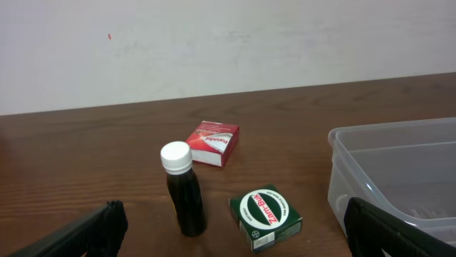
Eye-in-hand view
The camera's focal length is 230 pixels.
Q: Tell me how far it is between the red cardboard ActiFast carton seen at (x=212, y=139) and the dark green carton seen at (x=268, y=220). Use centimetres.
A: The Euclidean distance from the red cardboard ActiFast carton seen at (x=212, y=139) to the dark green carton seen at (x=268, y=220) measures 16.6 cm.
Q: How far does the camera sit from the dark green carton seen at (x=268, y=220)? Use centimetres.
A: The dark green carton seen at (x=268, y=220) is at a depth of 25.0 cm.
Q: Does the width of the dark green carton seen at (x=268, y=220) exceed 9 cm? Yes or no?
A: No.
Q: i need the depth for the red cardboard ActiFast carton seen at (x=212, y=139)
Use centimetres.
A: From where the picture was taken, the red cardboard ActiFast carton seen at (x=212, y=139) is about 37.7 cm away.
